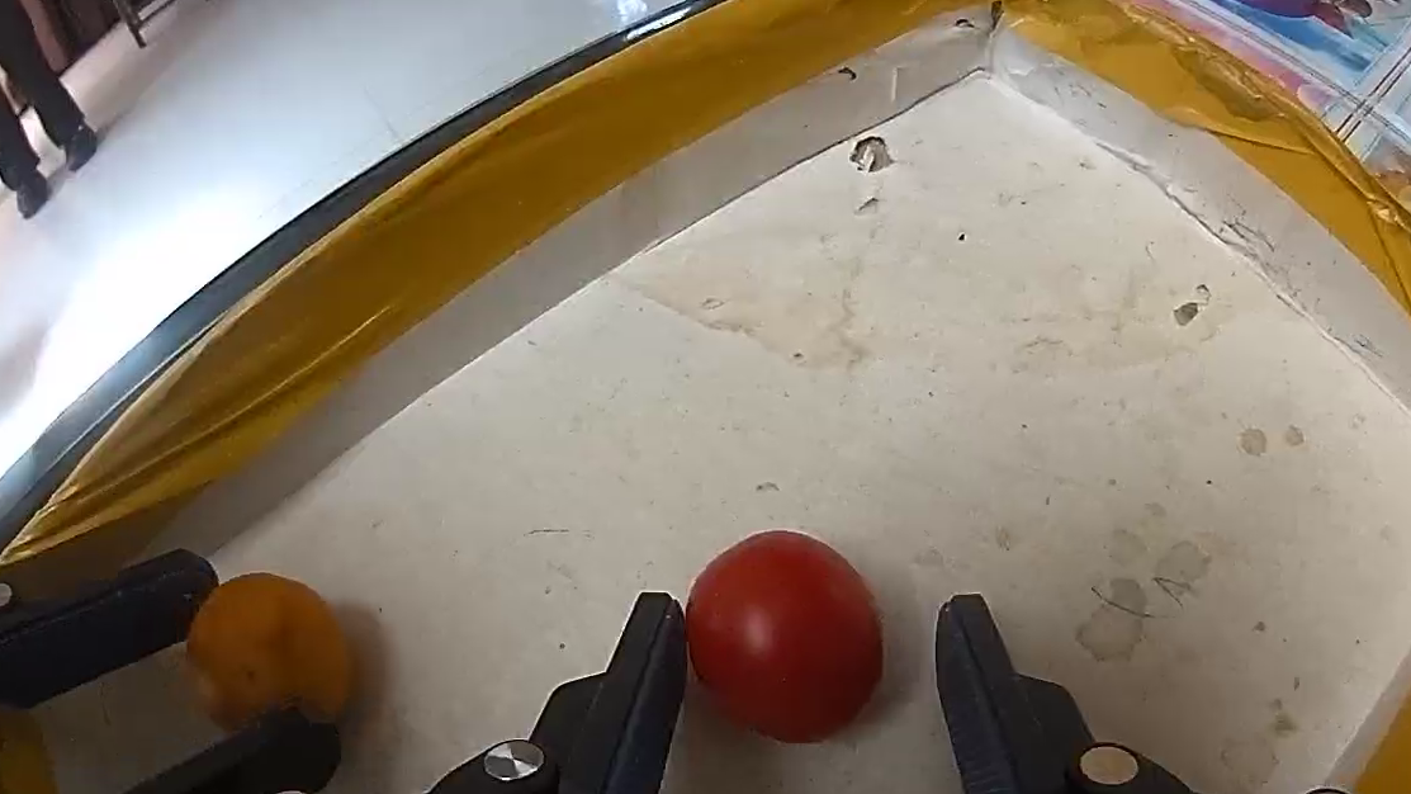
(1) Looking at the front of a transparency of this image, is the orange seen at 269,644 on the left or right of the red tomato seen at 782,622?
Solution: left
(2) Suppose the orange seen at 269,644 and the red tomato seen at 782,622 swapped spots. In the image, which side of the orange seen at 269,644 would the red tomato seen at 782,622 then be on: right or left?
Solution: left
